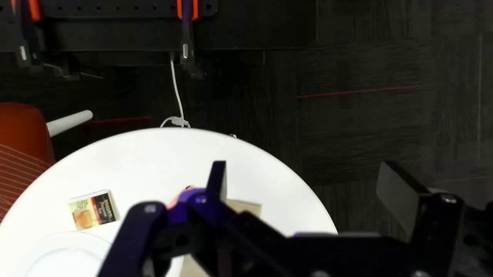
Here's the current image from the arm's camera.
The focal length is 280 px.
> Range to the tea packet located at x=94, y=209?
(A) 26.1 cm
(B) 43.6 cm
B
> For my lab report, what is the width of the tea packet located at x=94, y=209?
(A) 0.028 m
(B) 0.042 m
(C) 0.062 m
C
